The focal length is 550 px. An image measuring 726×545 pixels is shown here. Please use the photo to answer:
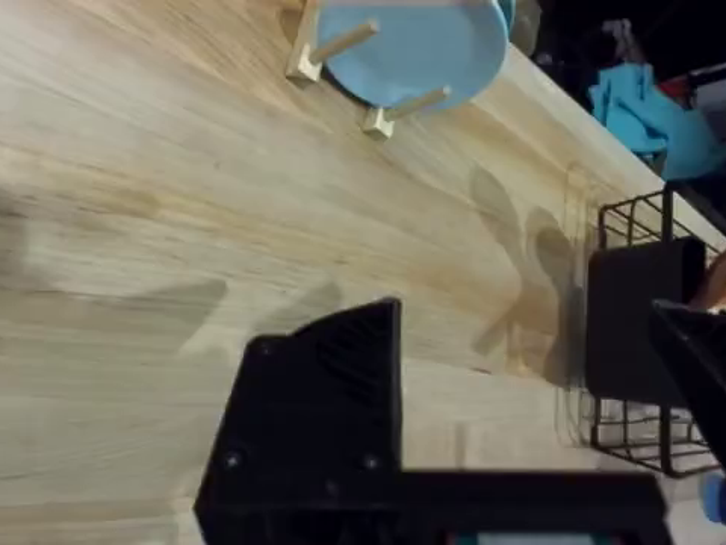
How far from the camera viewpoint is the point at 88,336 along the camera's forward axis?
27.0cm

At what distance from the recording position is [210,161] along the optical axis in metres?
0.316

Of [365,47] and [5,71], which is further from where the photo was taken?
[365,47]

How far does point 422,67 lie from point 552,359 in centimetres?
33.1

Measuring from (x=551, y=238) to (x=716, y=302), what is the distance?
17.4 centimetres

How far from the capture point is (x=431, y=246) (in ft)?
1.423

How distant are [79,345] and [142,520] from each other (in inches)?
3.62

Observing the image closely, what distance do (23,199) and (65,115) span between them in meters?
0.045

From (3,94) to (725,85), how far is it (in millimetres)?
3672

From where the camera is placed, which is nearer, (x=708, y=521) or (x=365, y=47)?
(x=365, y=47)

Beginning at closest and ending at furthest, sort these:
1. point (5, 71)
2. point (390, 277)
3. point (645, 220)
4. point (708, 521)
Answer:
point (5, 71) → point (390, 277) → point (645, 220) → point (708, 521)

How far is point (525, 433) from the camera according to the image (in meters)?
0.502

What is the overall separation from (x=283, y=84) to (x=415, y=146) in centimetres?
12.1

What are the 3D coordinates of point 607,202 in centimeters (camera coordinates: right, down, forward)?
(29.7, -8.5, 65.0)

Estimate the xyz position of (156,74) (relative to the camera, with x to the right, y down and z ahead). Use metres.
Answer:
(-0.108, -0.104, 0.300)

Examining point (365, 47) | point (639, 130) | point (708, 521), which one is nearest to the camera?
point (365, 47)

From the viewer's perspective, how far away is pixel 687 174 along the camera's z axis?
216.7 centimetres

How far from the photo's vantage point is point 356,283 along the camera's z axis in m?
0.380

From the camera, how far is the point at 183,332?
11.81 inches

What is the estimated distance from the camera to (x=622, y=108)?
209.0 cm

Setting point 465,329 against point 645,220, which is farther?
point 645,220

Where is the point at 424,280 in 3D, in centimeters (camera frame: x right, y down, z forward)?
(4.8, 0.7, 42.6)

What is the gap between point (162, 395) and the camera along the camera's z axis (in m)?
0.291
